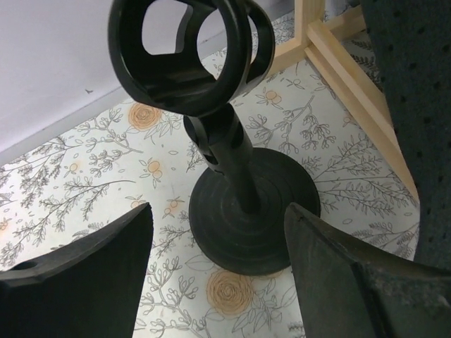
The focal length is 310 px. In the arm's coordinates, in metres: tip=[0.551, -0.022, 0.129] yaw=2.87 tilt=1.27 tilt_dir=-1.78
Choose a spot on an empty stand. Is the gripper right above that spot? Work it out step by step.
Empty stand: at (228, 141)
Spot straight below the gripper: (247, 244)
Offset right in the picture ≈ 0.013 m, ignoring height (the point only appears left of the landing spot because of the viewpoint)
Offset up in the picture ≈ 0.018 m
Picture right, in the arm's axes = (cos(yaw), sin(yaw)) = (cos(2.87), sin(2.87)) = (-0.963, 0.268)
Picture up, in the arm's axes = (-sin(yaw), cos(yaw)) = (-0.268, -0.963)
Move = offset right × picture right + offset up × picture up = 0.013 × (-0.963, 0.268) + 0.018 × (-0.268, -0.963) = (-0.017, -0.014) m
New position = tip + move = (0.551, -0.022) + (-0.017, -0.014) = (0.534, -0.036) m
Length of the move = √((-0.017)² + (-0.014)²) = 0.022 m
Lined up (within 0.02 m)? 0.022 ≥ 0.02, so no
